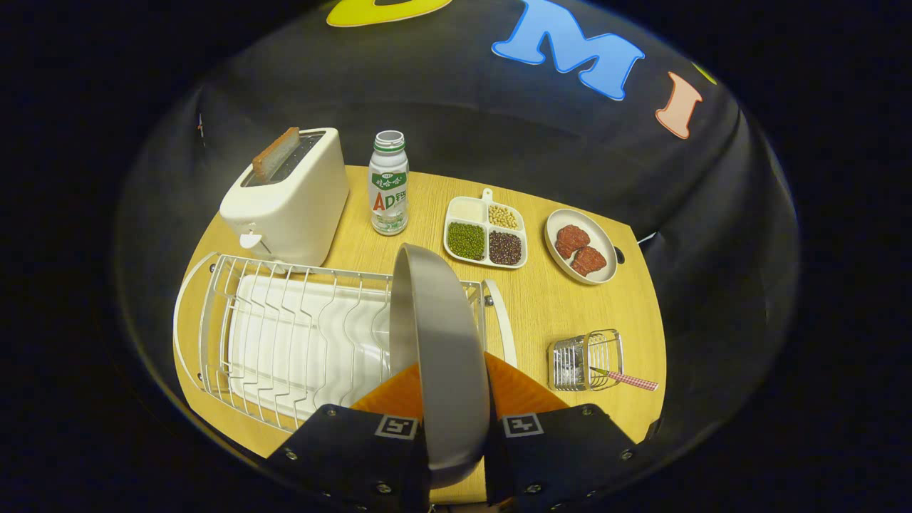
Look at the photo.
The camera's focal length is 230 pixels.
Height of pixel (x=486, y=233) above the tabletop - 1.7 centimeters
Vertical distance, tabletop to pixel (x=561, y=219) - 1.8 centimeters
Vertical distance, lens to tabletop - 33.3 centimeters
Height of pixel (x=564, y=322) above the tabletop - 0.0 centimeters
